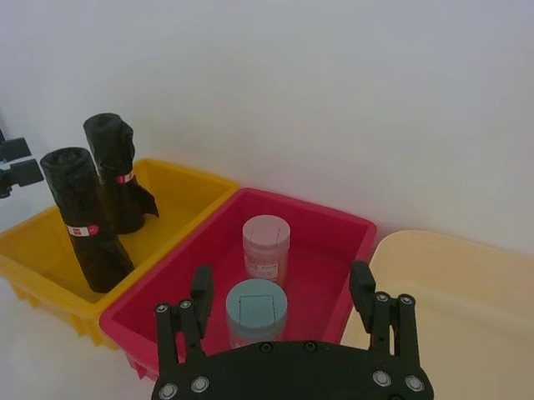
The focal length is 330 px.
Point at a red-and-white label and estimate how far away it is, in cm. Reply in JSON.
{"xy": [84, 231], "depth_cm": 32.0}
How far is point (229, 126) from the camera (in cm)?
41.6
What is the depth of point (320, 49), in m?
0.323
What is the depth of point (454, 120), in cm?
30.0
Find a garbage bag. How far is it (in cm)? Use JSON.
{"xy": [69, 170], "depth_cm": 28.7}
